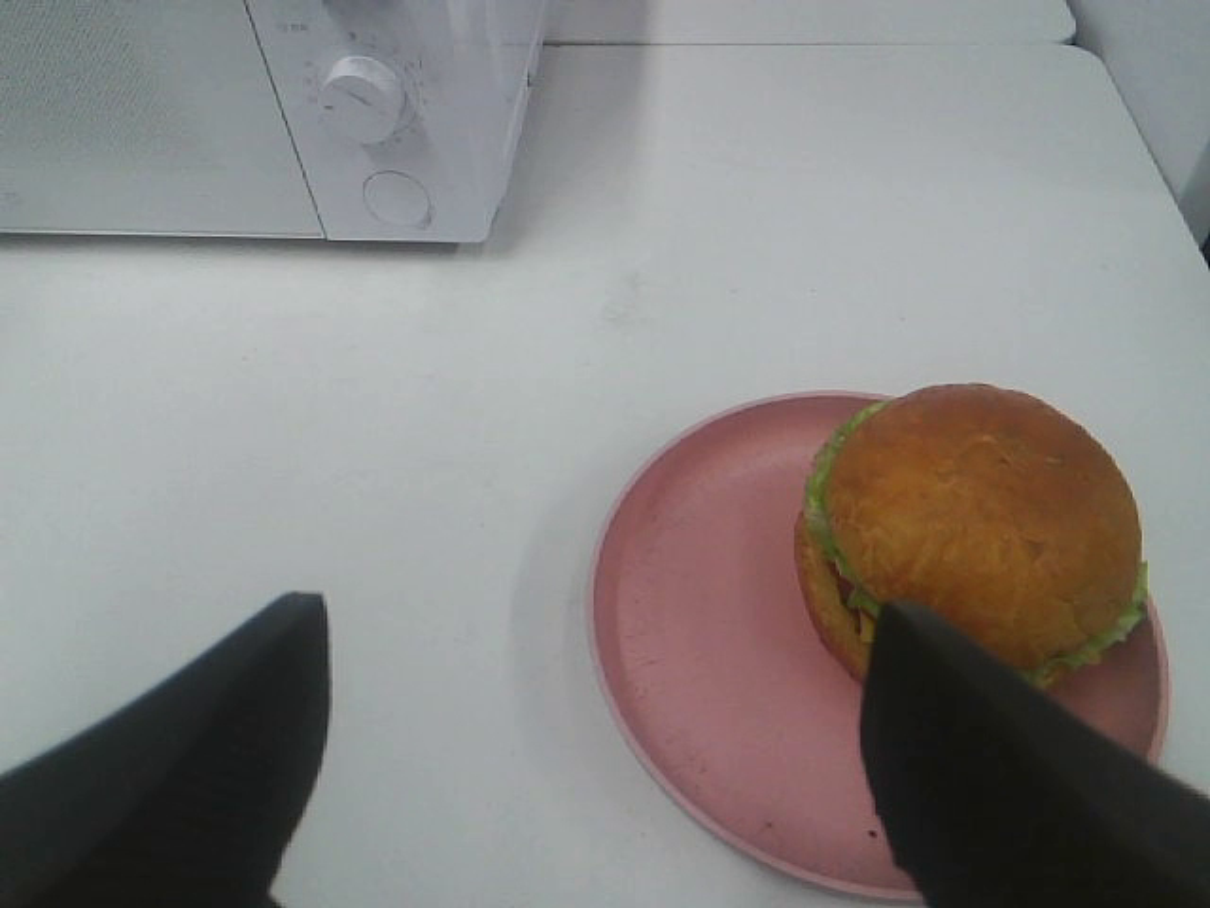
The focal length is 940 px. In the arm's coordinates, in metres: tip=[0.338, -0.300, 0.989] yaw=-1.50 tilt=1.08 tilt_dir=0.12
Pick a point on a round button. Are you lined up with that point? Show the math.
Round button: at (397, 199)
Going straight down, the gripper lands: below the image
Offset right in the image ≈ -0.116 m
Offset up in the image ≈ 0.360 m
Image right, in the arm's axes = (cos(yaw), sin(yaw)) = (cos(-1.50), sin(-1.50)) = (0.071, -0.997)
Image up, in the arm's axes = (-sin(yaw), cos(yaw)) = (0.997, 0.071)
Move = offset right × image right + offset up × image up = -0.116 × (0.071, -0.997) + 0.360 × (0.997, 0.071) = (0.351, 0.141) m
Target = tip + move = (0.338, -0.300) + (0.351, 0.141) = (0.689, -0.159) m
Distance to move = √(0.351² + 0.141²) = 0.378 m
Lined up (within 0.02 m)? 0.378 ≥ 0.02, so no
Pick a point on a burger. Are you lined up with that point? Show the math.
Burger: at (959, 500)
Going straight down, the gripper lands: below the image
Offset right in the image ≈ 0.105 m
Offset up in the image ≈ 0.120 m
Image right, in the arm's axes = (cos(yaw), sin(yaw)) = (cos(-1.50), sin(-1.50)) = (0.071, -0.997)
Image up, in the arm's axes = (-sin(yaw), cos(yaw)) = (0.997, 0.071)
Move = offset right × image right + offset up × image up = 0.105 × (0.071, -0.997) + 0.120 × (0.997, 0.071) = (0.127, -0.096) m
Target = tip + move = (0.338, -0.300) + (0.127, -0.096) = (0.465, -0.396) m
Distance to move = √(0.127² + (-0.096)²) = 0.159 m
Lined up (within 0.02 m)? 0.159 ≥ 0.02, so no
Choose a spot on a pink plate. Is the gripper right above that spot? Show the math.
Pink plate: at (732, 704)
Going straight down, the gripper lands: below the image
Offset right in the image ≈ 0.036 m
Offset up in the image ≈ 0.100 m
Image right, in the arm's axes = (cos(yaw), sin(yaw)) = (cos(-1.50), sin(-1.50)) = (0.071, -0.997)
Image up, in the arm's axes = (-sin(yaw), cos(yaw)) = (0.997, 0.071)
Move = offset right × image right + offset up × image up = 0.036 × (0.071, -0.997) + 0.100 × (0.997, 0.071) = (0.102, -0.029) m
Target = tip + move = (0.338, -0.300) + (0.102, -0.029) = (0.440, -0.329) m
Distance to move = √(0.102² + (-0.029)²) = 0.106 m
Lined up (within 0.02 m)? 0.106 ≥ 0.02, so no
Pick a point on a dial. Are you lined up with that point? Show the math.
Dial: at (363, 99)
Going straight down, the gripper lands: below the image
Offset right in the image ≈ -0.114 m
Offset up in the image ≈ 0.343 m
Image right, in the arm's axes = (cos(yaw), sin(yaw)) = (cos(-1.50), sin(-1.50)) = (0.071, -0.997)
Image up, in the arm's axes = (-sin(yaw), cos(yaw)) = (0.997, 0.071)
Move = offset right × image right + offset up × image up = -0.114 × (0.071, -0.997) + 0.343 × (0.997, 0.071) = (0.334, 0.138) m
Target = tip + move = (0.338, -0.300) + (0.334, 0.138) = (0.672, -0.162) m
Distance to move = √(0.334² + 0.138²) = 0.361 m
Lined up (within 0.02 m)? 0.361 ≥ 0.02, so no
